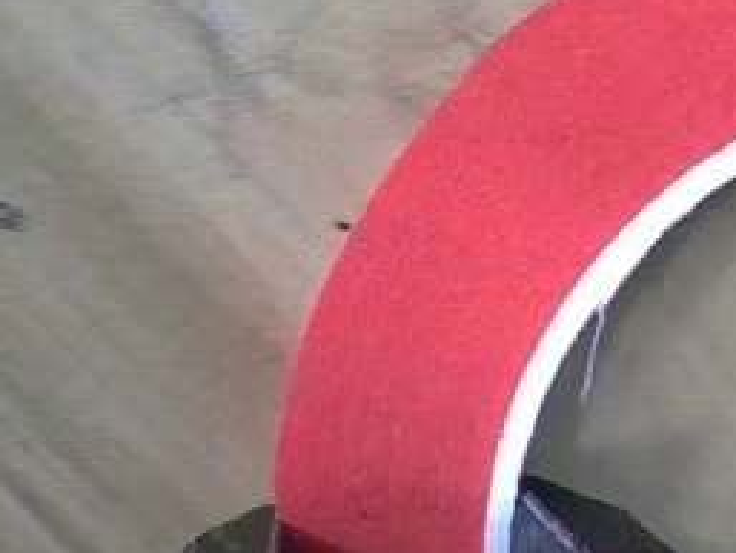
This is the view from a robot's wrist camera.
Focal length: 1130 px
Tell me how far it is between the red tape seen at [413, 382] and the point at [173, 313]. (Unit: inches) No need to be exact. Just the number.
1

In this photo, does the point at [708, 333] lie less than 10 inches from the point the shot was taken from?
Yes

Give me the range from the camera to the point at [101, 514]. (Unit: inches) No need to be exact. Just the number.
4

